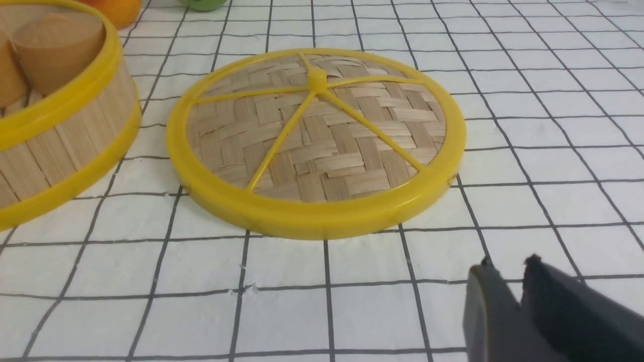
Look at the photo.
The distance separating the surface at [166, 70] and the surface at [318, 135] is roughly 20.7 centimetres.
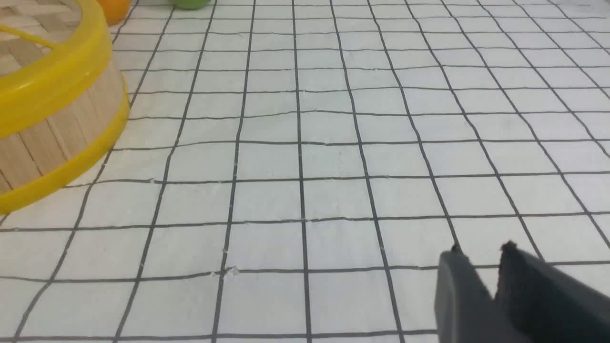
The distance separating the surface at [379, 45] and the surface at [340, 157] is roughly 19.0 centimetres.
